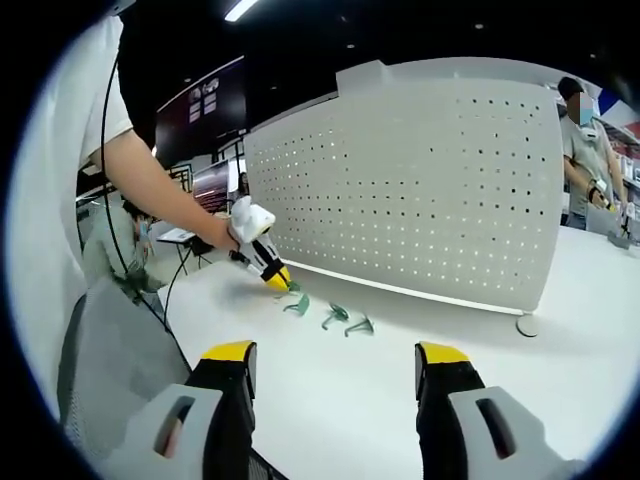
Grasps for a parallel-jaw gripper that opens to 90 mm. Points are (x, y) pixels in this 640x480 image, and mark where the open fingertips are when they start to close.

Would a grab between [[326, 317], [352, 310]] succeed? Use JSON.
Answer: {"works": true}

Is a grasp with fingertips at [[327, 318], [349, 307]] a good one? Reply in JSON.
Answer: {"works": true}

